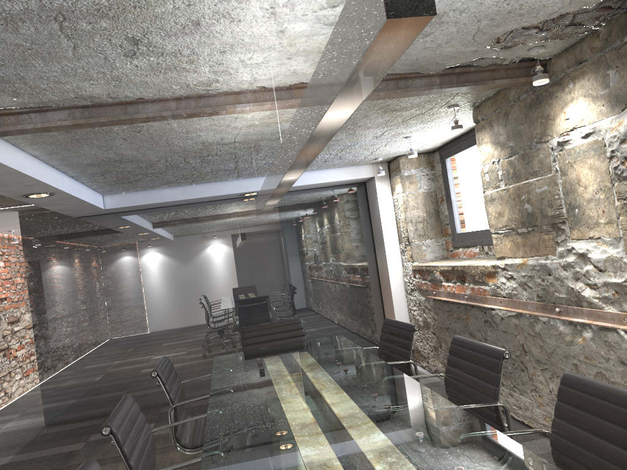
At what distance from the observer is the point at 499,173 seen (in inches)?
137

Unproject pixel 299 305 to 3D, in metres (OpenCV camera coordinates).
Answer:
(-0.15, 0.76, 5.81)

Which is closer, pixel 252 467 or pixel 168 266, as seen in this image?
pixel 252 467

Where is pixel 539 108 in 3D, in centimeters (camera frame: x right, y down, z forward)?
(123, -69, 296)

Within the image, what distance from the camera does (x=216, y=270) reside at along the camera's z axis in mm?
5717

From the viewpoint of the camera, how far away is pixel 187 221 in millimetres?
5698

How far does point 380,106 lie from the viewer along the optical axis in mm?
3310

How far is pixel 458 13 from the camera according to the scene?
2.07 m

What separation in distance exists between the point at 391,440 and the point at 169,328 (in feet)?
14.1

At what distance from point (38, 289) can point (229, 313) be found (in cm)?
192

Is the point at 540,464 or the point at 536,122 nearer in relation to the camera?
the point at 540,464

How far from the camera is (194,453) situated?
2.78 metres

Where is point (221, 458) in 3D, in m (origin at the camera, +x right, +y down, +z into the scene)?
(-0.30, 0.72, 1.76)

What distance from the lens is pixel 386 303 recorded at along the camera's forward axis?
5.84 metres

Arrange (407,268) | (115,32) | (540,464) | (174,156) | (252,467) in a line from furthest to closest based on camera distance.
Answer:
(407,268) > (174,156) > (115,32) > (252,467) > (540,464)

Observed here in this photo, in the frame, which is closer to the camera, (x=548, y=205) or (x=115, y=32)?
(x=115, y=32)

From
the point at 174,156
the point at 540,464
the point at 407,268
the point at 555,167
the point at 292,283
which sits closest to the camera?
the point at 540,464

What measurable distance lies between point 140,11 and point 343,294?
4.49 meters

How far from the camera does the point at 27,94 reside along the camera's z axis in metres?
2.28

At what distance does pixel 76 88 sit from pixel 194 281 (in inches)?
141

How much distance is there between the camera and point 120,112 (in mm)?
2554

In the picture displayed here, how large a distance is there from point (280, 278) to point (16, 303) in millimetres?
2543

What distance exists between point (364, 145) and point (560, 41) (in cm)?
211
